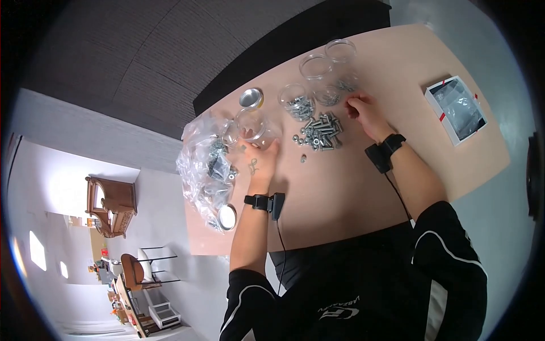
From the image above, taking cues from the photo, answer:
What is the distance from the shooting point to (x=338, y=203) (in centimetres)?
41.5

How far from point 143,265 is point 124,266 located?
13.60 inches

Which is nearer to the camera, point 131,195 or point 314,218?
point 314,218

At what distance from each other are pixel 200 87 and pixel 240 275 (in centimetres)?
153.7

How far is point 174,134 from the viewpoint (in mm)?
1505

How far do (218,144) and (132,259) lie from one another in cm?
204.7

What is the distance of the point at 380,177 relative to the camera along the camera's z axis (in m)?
0.382

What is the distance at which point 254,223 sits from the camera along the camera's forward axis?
16.01 inches

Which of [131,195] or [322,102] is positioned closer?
[322,102]

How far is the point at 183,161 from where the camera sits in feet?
2.264

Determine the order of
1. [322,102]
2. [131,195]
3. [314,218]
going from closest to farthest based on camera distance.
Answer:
[314,218] → [322,102] → [131,195]

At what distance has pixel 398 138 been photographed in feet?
1.031

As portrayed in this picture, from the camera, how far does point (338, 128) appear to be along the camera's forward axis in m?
0.446

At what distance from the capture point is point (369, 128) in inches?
13.98

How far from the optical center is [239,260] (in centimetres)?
37.7

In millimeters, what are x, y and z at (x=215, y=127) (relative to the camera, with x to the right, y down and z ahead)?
(-242, -205, 688)

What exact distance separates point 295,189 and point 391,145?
281 millimetres

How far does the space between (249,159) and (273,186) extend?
4.64 inches

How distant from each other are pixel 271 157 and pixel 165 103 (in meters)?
1.386

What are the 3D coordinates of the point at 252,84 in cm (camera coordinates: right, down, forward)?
(-8.7, -37.0, 63.7)

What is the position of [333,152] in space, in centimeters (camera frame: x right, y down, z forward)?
(15.9, -6.5, 44.8)

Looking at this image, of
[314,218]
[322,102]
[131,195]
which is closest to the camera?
[314,218]
